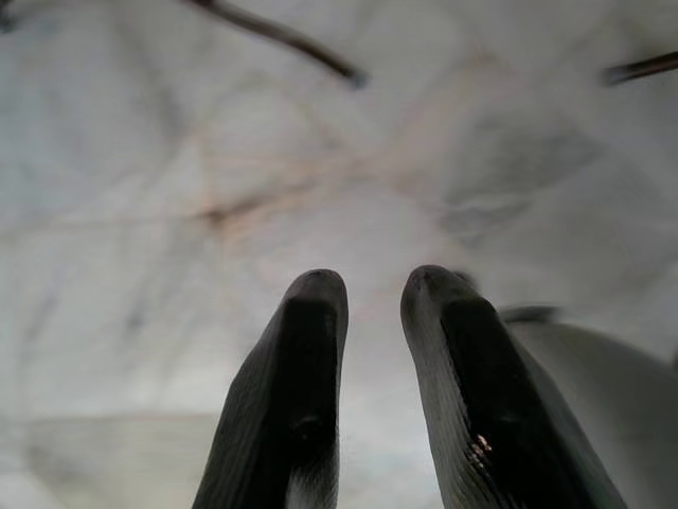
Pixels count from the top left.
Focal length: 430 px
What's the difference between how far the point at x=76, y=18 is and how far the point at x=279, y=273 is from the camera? About 11.4 cm.
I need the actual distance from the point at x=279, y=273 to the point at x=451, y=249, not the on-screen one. About 27.4 cm.
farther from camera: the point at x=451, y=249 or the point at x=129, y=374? The point at x=129, y=374.
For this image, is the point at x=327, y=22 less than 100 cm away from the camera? Yes.
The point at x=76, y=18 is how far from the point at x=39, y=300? About 53.5 cm.
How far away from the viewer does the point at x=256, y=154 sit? About 74.8 cm.
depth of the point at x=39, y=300 About 79.6 cm.
